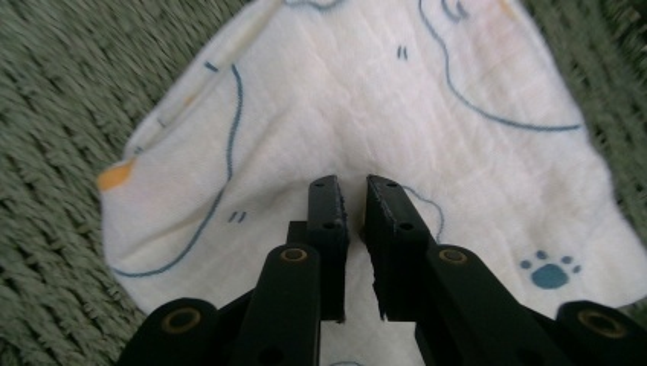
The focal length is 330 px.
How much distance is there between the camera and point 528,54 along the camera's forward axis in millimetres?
96

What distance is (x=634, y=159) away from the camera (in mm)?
124

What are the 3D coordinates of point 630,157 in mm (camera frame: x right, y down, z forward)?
(116, -10, 124)

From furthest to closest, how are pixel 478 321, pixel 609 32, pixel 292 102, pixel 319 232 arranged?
pixel 609 32 > pixel 292 102 > pixel 319 232 > pixel 478 321

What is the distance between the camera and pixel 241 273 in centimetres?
10.3

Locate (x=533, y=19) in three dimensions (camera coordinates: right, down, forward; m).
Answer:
(0.069, -0.054, 0.109)

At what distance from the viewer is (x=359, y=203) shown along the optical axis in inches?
4.12

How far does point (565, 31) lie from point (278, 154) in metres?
0.112

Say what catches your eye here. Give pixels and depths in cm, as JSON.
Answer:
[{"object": "white cloth", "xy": [344, 98], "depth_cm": 9.6}]

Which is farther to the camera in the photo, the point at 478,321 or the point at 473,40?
the point at 473,40

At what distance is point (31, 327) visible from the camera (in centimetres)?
11.8

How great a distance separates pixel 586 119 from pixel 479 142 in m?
0.056

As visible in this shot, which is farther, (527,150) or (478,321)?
(527,150)

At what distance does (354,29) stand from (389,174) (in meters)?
0.043

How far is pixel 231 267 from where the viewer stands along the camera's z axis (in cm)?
10.2

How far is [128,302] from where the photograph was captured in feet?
0.370

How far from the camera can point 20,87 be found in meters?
0.111
